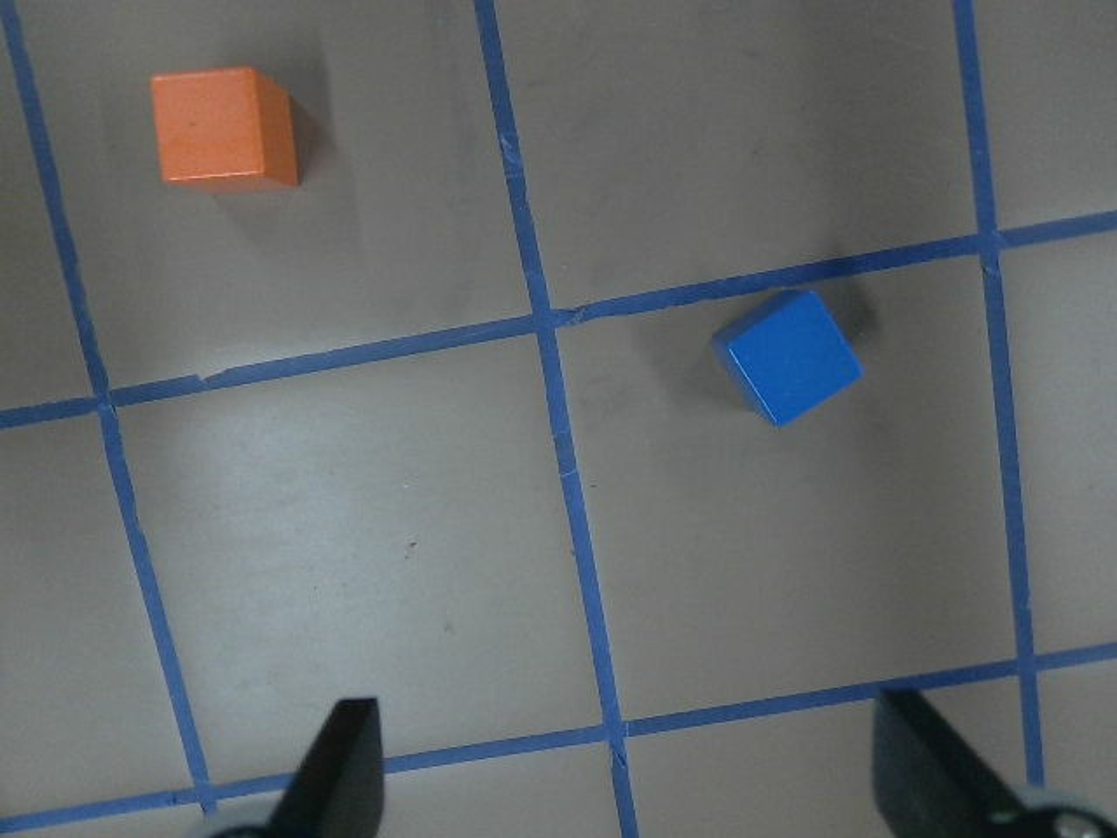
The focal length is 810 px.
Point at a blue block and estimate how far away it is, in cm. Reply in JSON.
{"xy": [789, 357], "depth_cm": 38.6}
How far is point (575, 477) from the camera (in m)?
0.448
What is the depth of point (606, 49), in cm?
41.3
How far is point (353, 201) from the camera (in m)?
0.427
